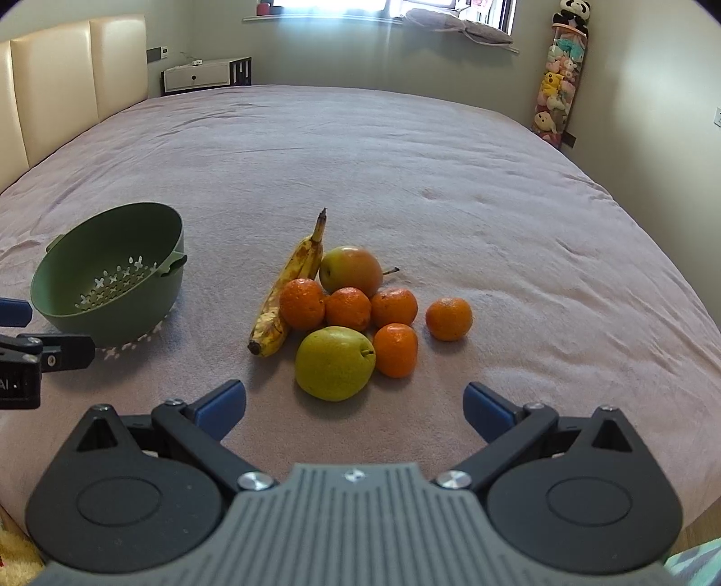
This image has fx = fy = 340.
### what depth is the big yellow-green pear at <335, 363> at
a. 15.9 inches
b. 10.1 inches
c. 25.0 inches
b. 10.1 inches

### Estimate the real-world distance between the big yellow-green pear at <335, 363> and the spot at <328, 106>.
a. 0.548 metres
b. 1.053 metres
b. 1.053 metres

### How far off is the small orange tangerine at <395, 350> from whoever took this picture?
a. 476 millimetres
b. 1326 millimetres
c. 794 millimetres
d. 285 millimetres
d. 285 millimetres

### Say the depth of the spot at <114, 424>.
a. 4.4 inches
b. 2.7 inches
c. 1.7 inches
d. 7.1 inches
b. 2.7 inches

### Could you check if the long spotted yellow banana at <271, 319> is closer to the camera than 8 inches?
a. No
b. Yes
a. No

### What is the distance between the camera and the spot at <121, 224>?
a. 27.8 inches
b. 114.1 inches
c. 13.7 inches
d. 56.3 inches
c. 13.7 inches

